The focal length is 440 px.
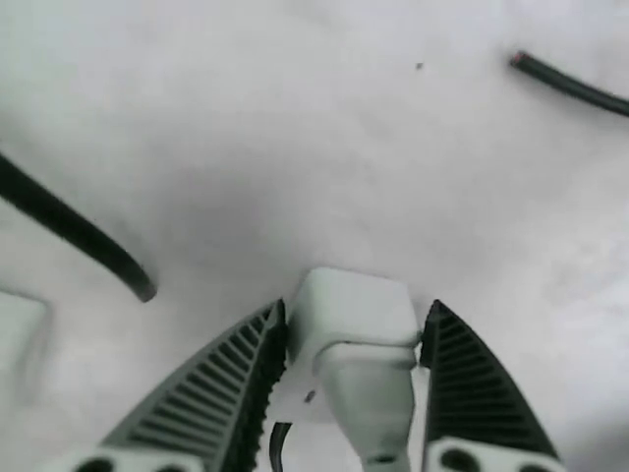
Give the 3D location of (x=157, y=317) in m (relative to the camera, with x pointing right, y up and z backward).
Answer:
(-0.044, -0.022, -0.124)

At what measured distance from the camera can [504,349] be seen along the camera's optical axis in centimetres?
13.9

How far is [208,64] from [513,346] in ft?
0.390

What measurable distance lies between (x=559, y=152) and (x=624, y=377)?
102 mm

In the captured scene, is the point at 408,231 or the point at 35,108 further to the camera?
the point at 408,231

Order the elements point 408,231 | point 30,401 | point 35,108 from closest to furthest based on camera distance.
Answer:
point 35,108 → point 408,231 → point 30,401

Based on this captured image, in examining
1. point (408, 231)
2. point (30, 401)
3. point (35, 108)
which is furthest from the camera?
point (30, 401)

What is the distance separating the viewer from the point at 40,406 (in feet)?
0.492

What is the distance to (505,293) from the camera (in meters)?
0.123

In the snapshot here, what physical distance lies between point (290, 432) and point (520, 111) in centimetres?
13.6

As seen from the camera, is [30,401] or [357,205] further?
[30,401]

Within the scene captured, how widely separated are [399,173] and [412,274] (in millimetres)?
32

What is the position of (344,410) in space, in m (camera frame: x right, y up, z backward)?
(0.006, -0.036, -0.094)

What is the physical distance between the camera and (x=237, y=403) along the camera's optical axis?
3.44 inches

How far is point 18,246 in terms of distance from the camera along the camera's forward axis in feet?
0.348

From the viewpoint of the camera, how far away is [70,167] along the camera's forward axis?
0.306ft

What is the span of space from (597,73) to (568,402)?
12.5 centimetres

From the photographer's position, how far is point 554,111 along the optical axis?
3.52 inches

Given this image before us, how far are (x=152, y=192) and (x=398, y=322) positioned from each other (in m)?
0.065

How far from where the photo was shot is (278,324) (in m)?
0.113

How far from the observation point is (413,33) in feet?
0.259

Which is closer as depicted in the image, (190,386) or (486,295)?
(190,386)

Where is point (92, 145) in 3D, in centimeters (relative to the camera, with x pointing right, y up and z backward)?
(-4.5, 1.9, -9.0)
